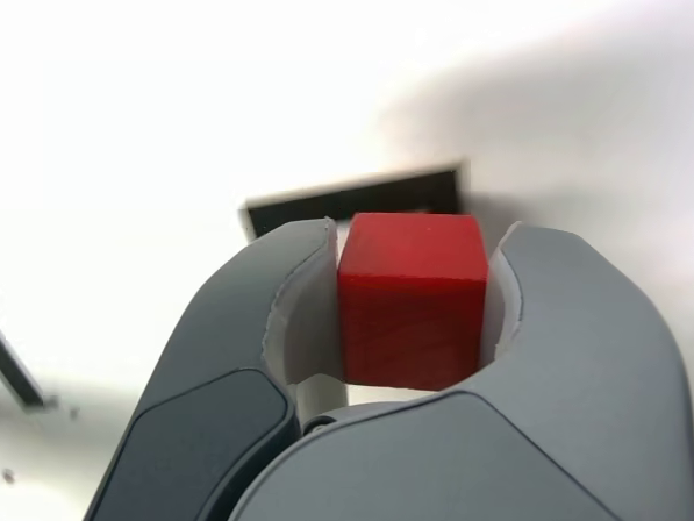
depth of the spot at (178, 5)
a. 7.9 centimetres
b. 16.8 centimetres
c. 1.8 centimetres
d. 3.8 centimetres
b. 16.8 centimetres
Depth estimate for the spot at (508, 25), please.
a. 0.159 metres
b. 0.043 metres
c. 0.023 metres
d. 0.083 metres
a. 0.159 metres
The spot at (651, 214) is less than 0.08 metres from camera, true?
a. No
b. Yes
a. No
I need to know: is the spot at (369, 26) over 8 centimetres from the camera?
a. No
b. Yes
b. Yes
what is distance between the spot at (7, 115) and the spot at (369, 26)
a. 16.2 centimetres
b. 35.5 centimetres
a. 16.2 centimetres
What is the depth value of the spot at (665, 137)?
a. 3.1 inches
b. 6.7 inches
b. 6.7 inches
